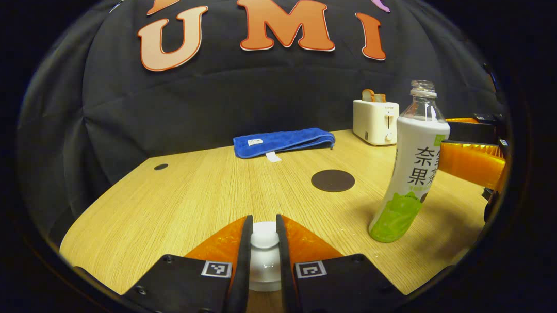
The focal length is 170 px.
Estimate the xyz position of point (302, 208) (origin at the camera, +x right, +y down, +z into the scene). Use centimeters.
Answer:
(4.5, 10.7, 28.8)

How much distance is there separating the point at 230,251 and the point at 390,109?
0.575 meters

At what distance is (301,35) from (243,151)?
21.41 inches

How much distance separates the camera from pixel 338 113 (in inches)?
24.86

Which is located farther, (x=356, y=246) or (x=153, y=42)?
(x=153, y=42)

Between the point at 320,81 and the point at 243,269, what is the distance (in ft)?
2.119

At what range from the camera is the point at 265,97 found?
0.572 metres

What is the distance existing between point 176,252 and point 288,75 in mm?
646

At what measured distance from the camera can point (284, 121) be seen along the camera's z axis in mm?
631

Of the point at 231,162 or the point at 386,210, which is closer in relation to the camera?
the point at 386,210

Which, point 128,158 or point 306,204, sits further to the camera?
point 128,158

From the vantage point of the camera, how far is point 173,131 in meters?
0.576

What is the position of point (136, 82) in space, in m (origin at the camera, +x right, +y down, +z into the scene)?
(-0.566, -0.339, 0.415)

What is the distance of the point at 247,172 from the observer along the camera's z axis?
454 millimetres

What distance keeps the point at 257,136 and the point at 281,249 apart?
1.877 feet

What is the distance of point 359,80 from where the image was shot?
0.556 metres

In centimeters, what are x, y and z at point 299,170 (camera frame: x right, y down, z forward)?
(5.6, 4.3, 42.8)

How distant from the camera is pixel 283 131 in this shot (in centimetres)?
65.2

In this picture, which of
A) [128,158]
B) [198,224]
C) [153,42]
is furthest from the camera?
[128,158]

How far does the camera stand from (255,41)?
45.8cm

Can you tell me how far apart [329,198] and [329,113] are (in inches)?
17.75

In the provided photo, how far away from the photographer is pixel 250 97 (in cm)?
56.8

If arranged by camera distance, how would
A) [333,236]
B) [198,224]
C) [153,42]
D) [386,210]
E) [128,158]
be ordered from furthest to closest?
[128,158], [153,42], [198,224], [333,236], [386,210]
